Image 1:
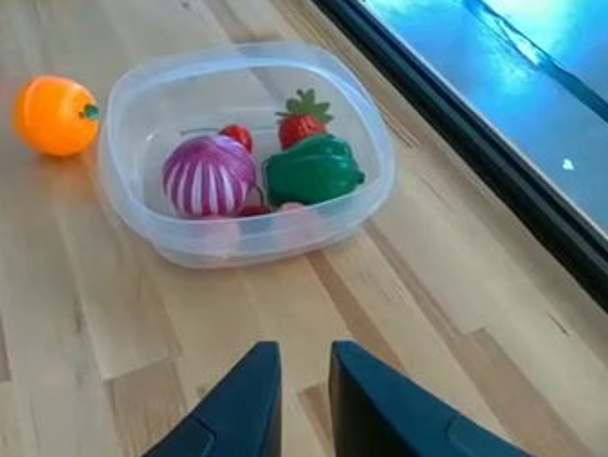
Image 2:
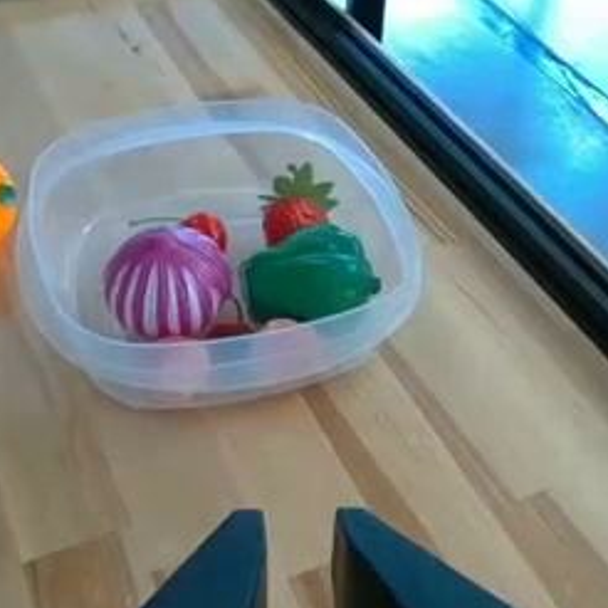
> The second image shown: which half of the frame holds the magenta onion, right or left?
Left.
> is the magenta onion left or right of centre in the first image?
Left.
